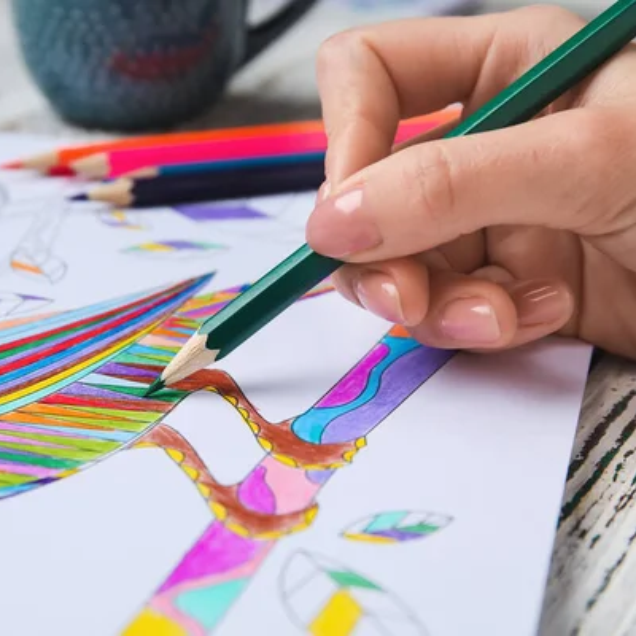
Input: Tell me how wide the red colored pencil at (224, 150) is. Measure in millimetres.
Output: Around 6 mm, I'd say.
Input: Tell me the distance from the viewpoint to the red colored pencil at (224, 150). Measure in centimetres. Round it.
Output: Its depth is about 52 cm.
